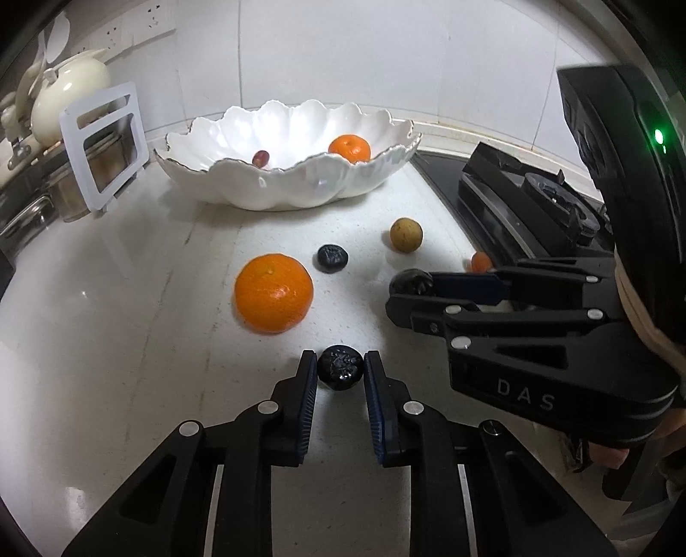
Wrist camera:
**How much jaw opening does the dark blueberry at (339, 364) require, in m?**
0.021

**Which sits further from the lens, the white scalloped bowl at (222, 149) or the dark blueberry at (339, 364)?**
white scalloped bowl

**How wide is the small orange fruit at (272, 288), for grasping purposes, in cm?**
4.3

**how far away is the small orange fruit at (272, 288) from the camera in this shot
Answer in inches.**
5.2

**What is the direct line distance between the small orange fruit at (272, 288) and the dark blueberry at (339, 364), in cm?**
5.0

